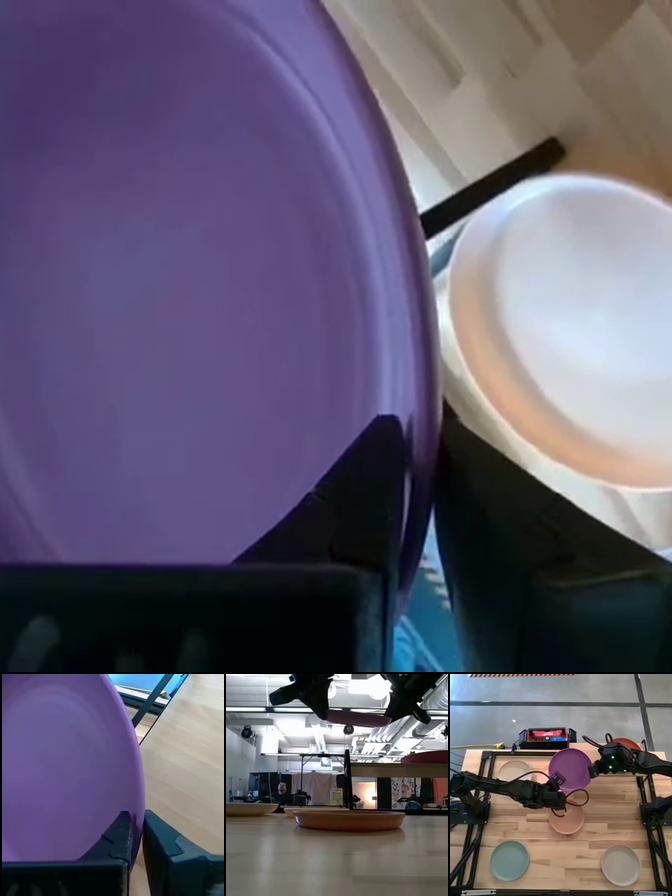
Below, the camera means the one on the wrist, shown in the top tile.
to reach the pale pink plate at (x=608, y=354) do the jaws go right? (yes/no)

yes

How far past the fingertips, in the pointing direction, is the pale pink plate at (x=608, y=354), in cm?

22.5 centimeters

